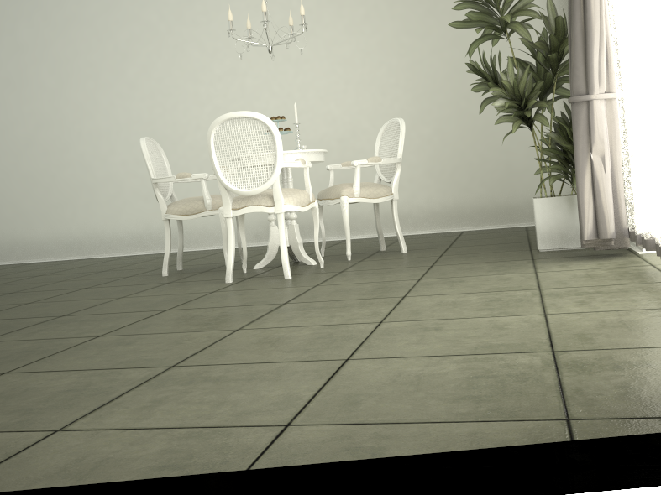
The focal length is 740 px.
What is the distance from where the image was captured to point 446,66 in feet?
24.3

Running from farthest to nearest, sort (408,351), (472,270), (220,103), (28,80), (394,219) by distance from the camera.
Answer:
(28,80) > (220,103) > (394,219) > (472,270) > (408,351)

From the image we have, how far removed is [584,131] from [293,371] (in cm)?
267

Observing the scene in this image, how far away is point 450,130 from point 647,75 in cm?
437

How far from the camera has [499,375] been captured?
1982 millimetres

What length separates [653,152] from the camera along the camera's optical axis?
314cm

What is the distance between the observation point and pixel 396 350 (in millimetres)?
2399

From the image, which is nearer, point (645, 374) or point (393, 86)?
point (645, 374)

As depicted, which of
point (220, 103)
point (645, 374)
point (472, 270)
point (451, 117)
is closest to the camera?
point (645, 374)

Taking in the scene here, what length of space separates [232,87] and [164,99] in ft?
2.65

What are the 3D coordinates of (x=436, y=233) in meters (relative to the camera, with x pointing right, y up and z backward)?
(1.07, 0.14, -7.48)

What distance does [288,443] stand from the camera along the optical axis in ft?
5.32

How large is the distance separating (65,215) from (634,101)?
6.81 meters

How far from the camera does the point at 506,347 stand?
228cm

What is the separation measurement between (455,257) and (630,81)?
5.89 feet

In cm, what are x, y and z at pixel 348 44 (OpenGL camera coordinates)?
(19, 213, -762)

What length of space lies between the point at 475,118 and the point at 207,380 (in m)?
5.70

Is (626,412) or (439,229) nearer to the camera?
(626,412)

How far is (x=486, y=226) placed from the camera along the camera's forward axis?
7.46 meters

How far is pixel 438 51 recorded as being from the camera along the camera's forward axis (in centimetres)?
740

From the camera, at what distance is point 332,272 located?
190 inches

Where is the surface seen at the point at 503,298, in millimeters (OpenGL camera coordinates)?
(742, -217, -3191)
